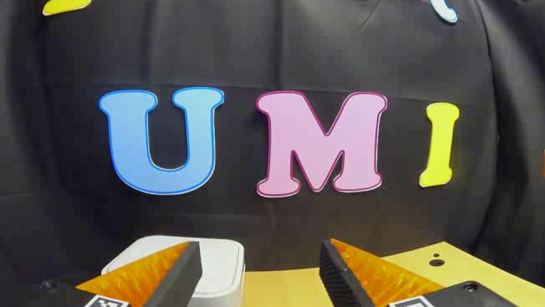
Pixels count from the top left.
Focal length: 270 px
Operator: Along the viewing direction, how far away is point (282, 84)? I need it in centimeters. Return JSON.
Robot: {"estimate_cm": 67.3}
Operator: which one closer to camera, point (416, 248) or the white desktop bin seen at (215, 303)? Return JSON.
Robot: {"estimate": "white desktop bin seen at (215, 303)"}
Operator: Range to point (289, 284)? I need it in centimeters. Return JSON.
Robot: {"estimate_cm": 74.1}
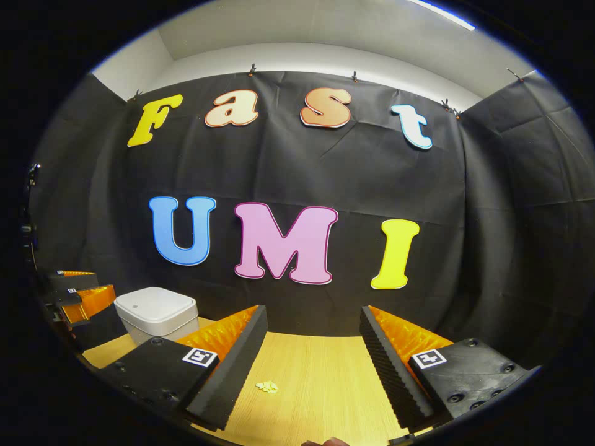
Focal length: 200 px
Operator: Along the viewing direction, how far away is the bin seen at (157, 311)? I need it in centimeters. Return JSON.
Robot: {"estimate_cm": 36.5}
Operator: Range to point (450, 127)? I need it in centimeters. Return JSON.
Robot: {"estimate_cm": 66.6}
